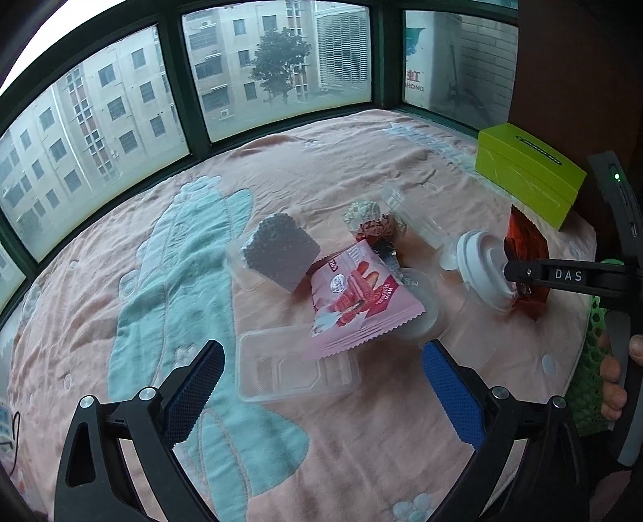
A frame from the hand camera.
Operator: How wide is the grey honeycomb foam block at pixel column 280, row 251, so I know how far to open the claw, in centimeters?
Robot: 6.2 centimeters
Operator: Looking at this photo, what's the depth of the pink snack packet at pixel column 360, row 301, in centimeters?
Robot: 16.3 centimeters
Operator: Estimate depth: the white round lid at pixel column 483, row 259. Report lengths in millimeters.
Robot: 191 millimeters
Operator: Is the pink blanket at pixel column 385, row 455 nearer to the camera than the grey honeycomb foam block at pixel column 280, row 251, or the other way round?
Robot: the pink blanket
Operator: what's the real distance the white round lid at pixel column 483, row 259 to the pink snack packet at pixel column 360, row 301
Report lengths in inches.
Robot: 5.1 inches
